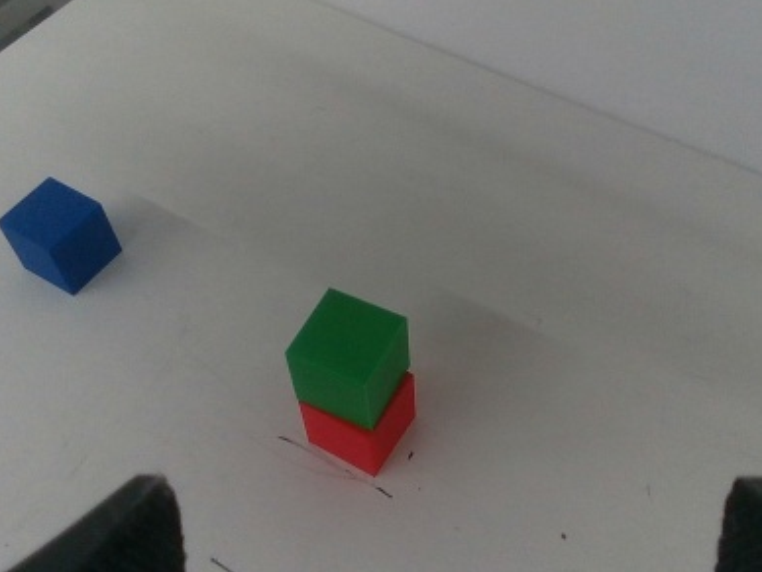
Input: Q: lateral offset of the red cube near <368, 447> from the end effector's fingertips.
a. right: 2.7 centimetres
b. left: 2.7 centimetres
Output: b
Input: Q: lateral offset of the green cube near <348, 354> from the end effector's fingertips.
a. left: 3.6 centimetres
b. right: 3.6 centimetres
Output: a
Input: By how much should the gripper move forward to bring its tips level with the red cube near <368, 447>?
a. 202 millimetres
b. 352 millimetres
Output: b
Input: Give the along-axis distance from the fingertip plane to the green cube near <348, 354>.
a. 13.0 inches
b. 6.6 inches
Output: a
